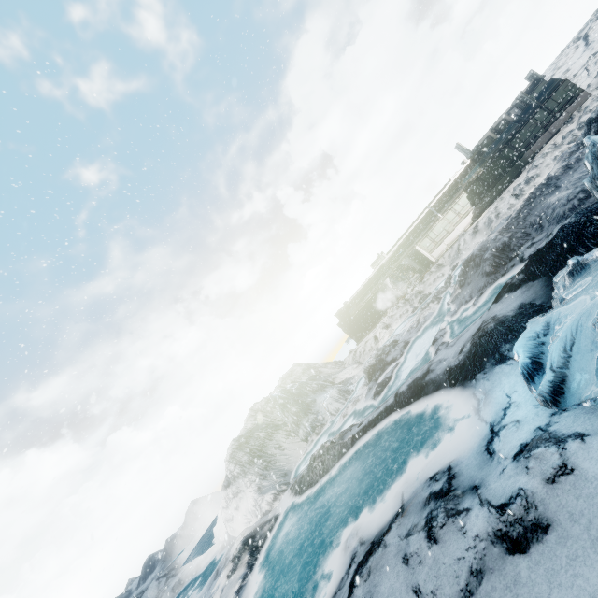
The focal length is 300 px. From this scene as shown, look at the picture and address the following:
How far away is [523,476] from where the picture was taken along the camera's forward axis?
5922 millimetres

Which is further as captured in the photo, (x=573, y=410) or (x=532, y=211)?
(x=532, y=211)

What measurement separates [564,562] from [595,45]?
53773 mm

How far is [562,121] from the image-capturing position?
2669 cm

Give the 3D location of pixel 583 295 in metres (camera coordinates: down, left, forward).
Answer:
(-0.08, -7.17, 7.54)

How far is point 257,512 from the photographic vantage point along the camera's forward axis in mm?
21438

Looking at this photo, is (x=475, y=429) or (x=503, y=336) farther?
(x=503, y=336)

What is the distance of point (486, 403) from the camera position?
9.30 m

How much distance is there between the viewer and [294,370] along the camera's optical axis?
37562 mm

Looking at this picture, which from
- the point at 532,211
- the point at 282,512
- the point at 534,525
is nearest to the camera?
the point at 534,525

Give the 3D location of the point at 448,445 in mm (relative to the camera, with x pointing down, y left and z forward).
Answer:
(4677, -4766, 9562)

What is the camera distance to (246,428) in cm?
3191

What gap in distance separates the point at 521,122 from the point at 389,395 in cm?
2909

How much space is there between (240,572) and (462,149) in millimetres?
44190

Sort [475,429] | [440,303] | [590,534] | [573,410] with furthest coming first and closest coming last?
1. [440,303]
2. [475,429]
3. [573,410]
4. [590,534]

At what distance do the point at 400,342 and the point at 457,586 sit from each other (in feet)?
62.1

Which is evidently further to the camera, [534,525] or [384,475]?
[384,475]

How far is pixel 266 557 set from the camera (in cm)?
1577

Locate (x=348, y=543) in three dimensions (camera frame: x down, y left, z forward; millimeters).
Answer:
(8229, -1684, 10070)

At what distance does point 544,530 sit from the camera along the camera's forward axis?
4992mm

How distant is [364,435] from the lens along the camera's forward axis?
16.1 m

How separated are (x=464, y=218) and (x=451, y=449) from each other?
28.8 metres

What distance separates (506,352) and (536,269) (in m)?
4.00
